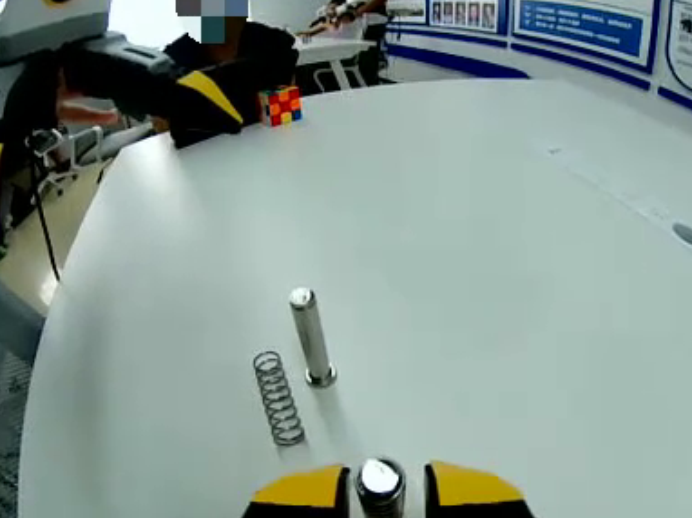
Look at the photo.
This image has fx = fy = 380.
Between the spot at (337,230) and the spot at (682,185), the one closer to the camera is the spot at (337,230).
From where the picture was taken, the spot at (674,84) is about 130cm away.
The actual distance between the spot at (674,84) and the spot at (337,230) is close to 218cm.
